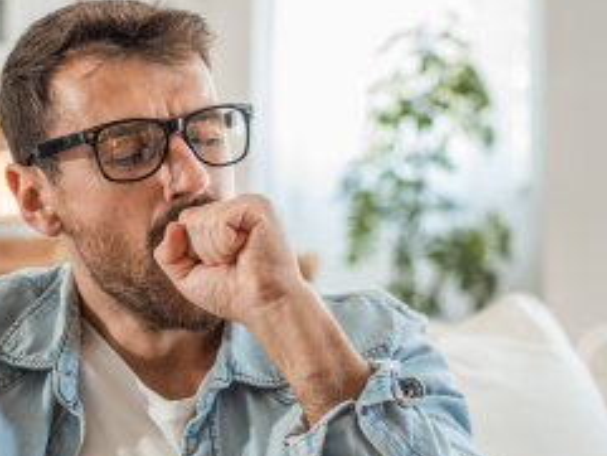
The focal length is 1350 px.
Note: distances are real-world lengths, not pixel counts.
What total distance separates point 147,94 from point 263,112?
4905 millimetres

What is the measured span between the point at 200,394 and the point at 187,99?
31 cm

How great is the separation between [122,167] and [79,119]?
0.07 m

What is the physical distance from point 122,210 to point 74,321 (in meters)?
0.13

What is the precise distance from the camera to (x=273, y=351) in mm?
1185

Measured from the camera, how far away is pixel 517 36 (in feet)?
15.8

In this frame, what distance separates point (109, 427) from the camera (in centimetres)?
137

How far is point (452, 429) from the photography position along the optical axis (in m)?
1.30

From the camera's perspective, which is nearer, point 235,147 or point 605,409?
point 235,147

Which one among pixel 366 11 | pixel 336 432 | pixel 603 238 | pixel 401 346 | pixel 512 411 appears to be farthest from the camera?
pixel 366 11

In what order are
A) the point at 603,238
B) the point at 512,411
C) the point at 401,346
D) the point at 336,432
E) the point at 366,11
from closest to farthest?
the point at 336,432 < the point at 401,346 < the point at 512,411 < the point at 603,238 < the point at 366,11

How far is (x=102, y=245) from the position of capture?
140 centimetres

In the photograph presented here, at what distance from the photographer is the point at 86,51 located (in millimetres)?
1409

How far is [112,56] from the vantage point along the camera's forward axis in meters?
1.40

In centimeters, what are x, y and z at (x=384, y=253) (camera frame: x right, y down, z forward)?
(34, 11, 567)

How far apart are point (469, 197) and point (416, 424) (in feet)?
13.0

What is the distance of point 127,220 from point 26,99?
19 cm

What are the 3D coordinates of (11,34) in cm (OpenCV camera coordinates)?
(-138, -91, 639)

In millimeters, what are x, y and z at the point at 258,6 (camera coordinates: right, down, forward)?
(-211, -1026, 6299)

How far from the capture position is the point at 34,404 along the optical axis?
1328 mm

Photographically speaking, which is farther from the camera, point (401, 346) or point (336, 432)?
point (401, 346)

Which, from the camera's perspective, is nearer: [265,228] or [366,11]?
[265,228]

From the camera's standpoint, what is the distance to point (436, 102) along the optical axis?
481 cm
